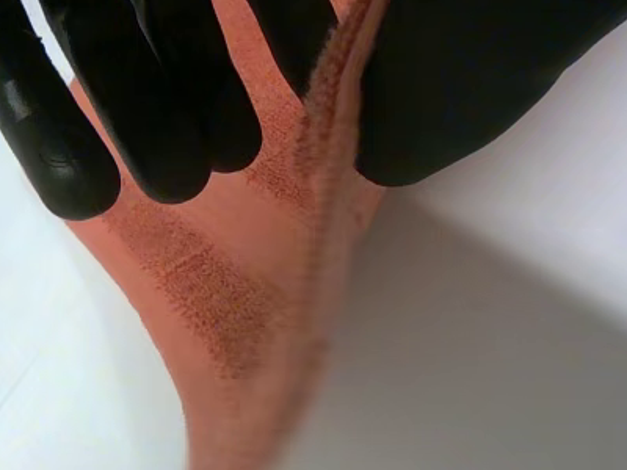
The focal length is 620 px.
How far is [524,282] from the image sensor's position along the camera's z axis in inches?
7.86

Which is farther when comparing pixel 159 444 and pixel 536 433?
pixel 159 444

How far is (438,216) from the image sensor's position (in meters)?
0.220

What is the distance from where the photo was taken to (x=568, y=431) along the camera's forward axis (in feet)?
0.595

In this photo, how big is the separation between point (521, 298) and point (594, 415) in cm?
3.8

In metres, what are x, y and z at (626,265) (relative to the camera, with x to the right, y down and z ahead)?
(0.089, 0.009, 0.188)

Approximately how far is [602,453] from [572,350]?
2.8cm

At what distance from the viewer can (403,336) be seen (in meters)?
0.212

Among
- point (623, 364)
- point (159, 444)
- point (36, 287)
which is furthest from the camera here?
point (36, 287)

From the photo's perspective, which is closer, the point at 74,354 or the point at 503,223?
the point at 503,223

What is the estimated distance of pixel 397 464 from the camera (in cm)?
19.9

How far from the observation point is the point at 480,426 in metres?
0.192

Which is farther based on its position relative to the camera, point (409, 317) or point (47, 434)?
point (47, 434)

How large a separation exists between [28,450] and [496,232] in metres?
0.243

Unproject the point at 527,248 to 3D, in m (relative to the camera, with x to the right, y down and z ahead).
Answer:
(0.067, 0.004, 0.203)

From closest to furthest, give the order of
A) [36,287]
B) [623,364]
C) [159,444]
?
[623,364] → [159,444] → [36,287]

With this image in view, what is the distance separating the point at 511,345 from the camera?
195 mm

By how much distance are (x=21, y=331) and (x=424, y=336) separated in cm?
24.0

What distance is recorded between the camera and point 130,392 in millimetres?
273

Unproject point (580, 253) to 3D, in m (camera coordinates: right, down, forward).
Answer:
(0.079, 0.005, 0.195)

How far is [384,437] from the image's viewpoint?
0.668ft

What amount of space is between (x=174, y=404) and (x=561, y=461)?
0.147 m

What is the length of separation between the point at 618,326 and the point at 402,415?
0.224 ft
